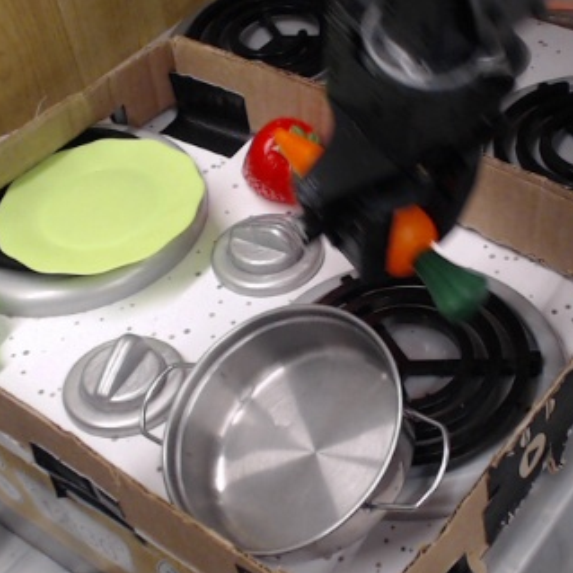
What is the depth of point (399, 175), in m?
0.41
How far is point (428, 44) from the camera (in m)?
0.35
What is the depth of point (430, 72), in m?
0.35
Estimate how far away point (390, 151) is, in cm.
39.0
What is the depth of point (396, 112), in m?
0.37
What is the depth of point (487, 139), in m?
0.44
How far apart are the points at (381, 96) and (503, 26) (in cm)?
5.1
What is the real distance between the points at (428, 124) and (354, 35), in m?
0.04
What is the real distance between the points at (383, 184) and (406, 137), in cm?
3.2
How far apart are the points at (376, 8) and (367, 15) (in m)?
0.005
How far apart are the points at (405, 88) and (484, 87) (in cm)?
6.4
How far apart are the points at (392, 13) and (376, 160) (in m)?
0.06
